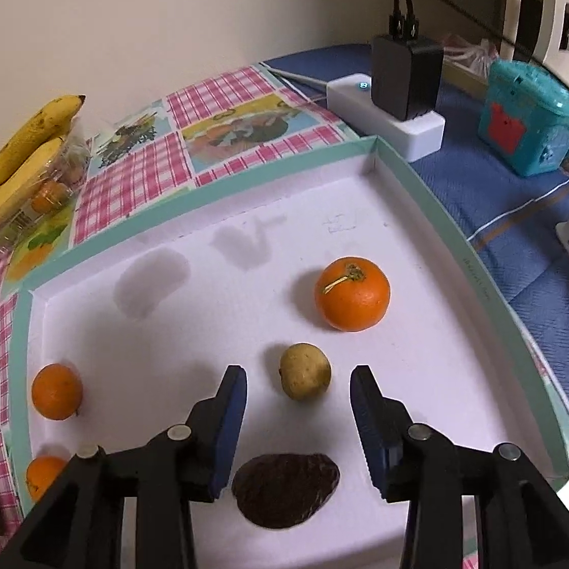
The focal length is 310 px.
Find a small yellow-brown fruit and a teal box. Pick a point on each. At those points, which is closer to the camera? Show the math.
Small yellow-brown fruit: at (305, 371), depth: about 12.9 cm
Teal box: at (525, 113), depth: about 16.1 cm
Depths: 12.9 < 16.1
Closer: small yellow-brown fruit
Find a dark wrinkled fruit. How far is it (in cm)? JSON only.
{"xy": [286, 489], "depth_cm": 10.2}
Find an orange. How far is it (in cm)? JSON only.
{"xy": [352, 293], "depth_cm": 13.5}
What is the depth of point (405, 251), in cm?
17.4
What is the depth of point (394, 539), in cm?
10.7
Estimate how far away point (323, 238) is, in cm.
18.5
